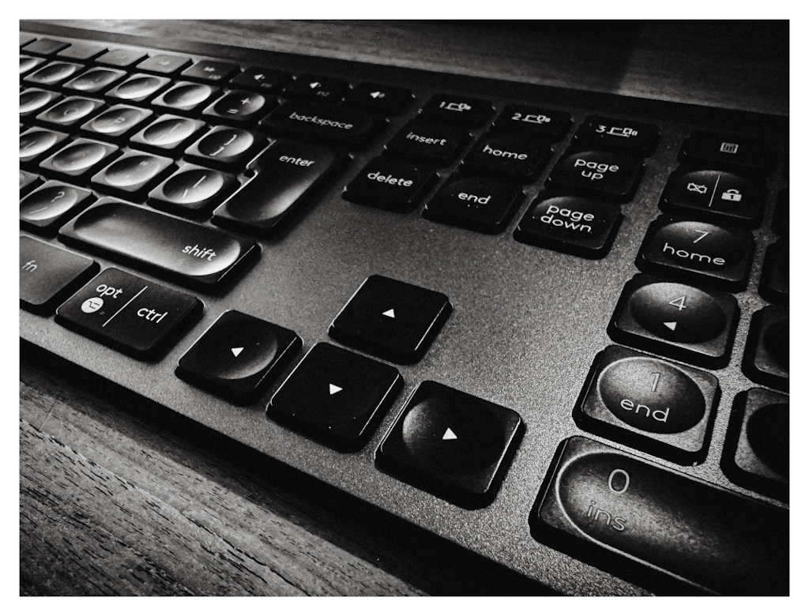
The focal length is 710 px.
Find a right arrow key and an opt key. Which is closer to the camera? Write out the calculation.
Right arrow key: pixel (450, 444), depth ≈ 8.5 cm
Opt key: pixel (129, 313), depth ≈ 10.5 cm
Comparison: 8.5 < 10.5
Closer: right arrow key
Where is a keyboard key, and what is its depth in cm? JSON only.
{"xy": [662, 523], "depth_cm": 7.8}
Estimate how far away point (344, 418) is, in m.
0.088
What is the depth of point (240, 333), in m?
0.100
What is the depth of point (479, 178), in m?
0.120
